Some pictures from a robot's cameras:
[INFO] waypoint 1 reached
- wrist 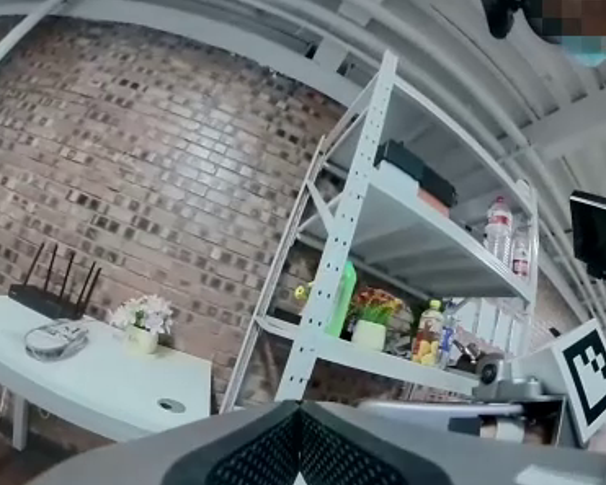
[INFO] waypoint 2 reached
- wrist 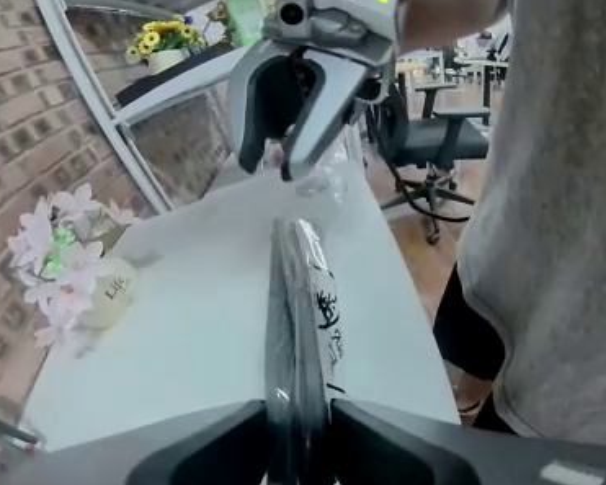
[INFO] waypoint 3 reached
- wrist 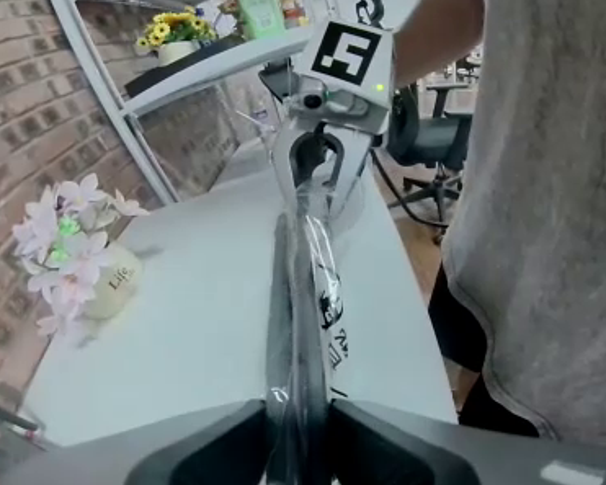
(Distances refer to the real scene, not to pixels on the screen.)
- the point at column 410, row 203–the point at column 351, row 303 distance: 1.53 meters
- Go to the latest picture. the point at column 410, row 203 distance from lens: 1.58 meters
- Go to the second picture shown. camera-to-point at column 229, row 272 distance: 0.33 meters
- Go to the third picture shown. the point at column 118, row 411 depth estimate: 0.19 meters
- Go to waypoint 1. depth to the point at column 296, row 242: 1.19 meters
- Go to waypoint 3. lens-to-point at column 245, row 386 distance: 0.20 meters
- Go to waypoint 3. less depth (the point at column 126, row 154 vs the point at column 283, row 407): the point at column 283, row 407
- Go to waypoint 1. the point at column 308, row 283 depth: 1.16 meters
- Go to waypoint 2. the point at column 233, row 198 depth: 0.51 meters
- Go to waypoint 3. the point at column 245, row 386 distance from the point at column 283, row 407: 0.13 meters
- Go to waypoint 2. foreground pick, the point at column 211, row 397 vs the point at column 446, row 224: the point at column 211, row 397
